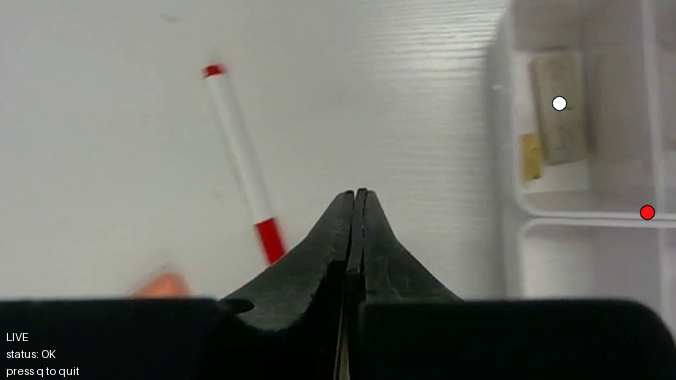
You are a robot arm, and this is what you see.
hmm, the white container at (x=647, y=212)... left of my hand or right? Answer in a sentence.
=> The answer is right.
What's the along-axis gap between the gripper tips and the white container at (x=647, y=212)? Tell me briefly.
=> About 23mm along the axis.
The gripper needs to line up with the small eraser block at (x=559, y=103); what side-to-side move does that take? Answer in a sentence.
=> That's 100mm right.
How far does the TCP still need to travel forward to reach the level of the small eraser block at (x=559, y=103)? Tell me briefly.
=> 107mm.
